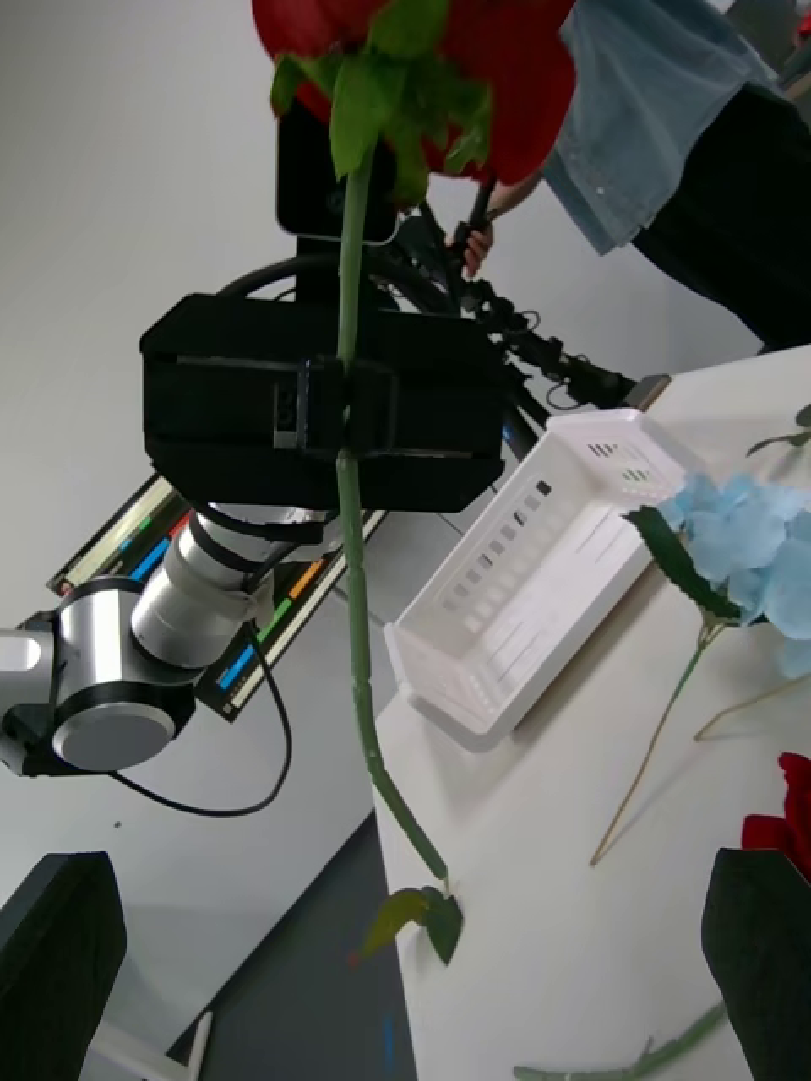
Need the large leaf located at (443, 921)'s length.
0.058 meters.

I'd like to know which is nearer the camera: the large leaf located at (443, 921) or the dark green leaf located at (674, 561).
The dark green leaf.

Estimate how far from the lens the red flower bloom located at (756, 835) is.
0.305 meters.

